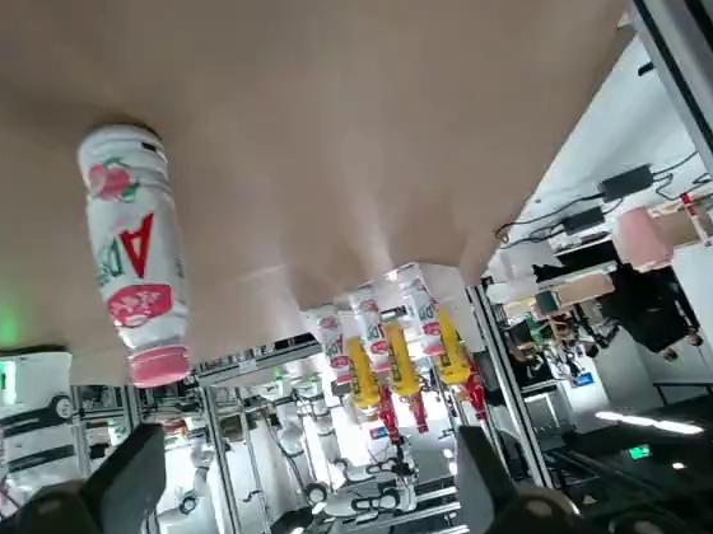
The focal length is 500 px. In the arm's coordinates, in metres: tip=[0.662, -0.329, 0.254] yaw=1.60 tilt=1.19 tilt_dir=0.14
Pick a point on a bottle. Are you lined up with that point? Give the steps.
Bottle: pixel (135, 258)
Where the gripper would land if it went straight down: above the picture
Gap right in the picture ≈ -0.106 m
Gap up in the picture ≈ -0.173 m
Picture right, in the arm's axes = (cos(yaw), sin(yaw)) = (cos(1.60), sin(1.60)) = (-0.029, 1.000)
Picture up, in the arm's axes = (-sin(yaw), cos(yaw)) = (-1.000, -0.029)
Move = gap right × picture right + gap up × picture up = -0.106 × (-0.029, 1.000) + (-0.173) × (-1.000, -0.029) = (0.176, -0.101) m
New position = tip + move = (0.662, -0.329) + (0.176, -0.101) = (0.838, -0.430) m
Length of the move = √(0.176² + (-0.101)²) = 0.203 m
Lined up (within 0.02 m)? 0.203 ≥ 0.02, so no
